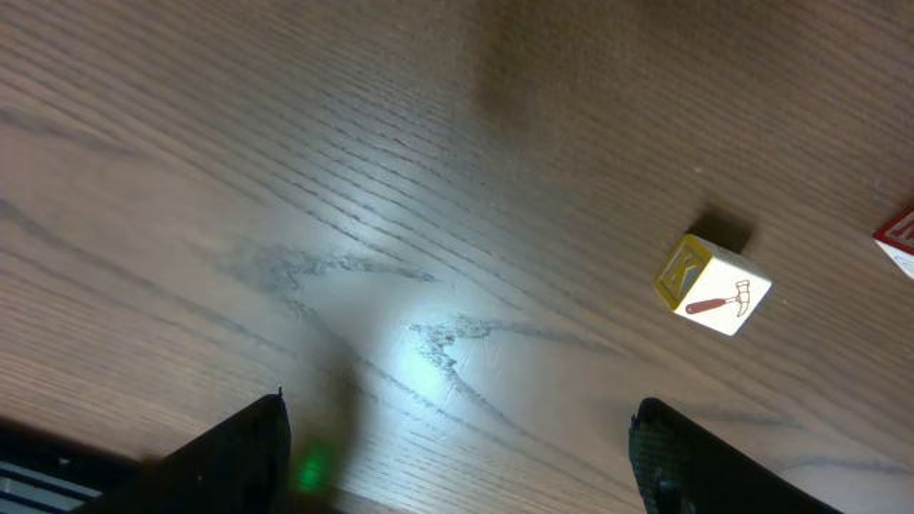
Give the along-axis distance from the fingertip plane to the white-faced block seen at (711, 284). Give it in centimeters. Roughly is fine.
10 centimeters in the pointing direction.

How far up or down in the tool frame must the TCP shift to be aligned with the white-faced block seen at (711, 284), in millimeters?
It's 24 millimeters down.

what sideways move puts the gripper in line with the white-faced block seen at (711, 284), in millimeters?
Maybe 107 millimeters to the right.

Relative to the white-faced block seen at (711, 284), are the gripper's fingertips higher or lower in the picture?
In the picture, the gripper's fingertips appear lower than the white-faced block seen at (711, 284).

